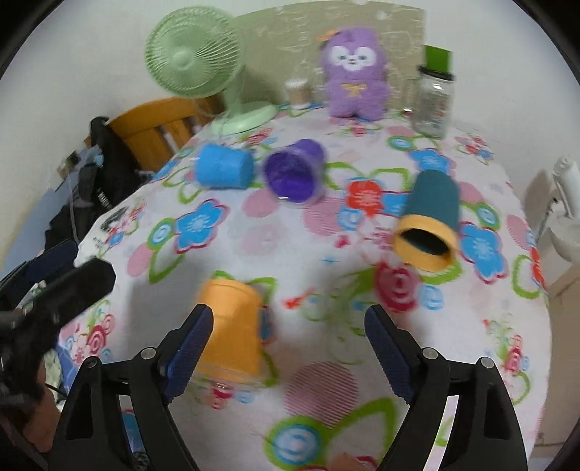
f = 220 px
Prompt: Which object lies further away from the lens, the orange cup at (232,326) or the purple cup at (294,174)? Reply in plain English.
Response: the purple cup

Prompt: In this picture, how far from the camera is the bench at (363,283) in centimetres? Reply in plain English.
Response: It's 20.0 cm away.

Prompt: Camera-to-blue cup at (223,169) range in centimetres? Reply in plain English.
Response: That's 27.7 cm.

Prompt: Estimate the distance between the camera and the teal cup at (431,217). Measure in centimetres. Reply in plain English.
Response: Its depth is about 16.0 cm.

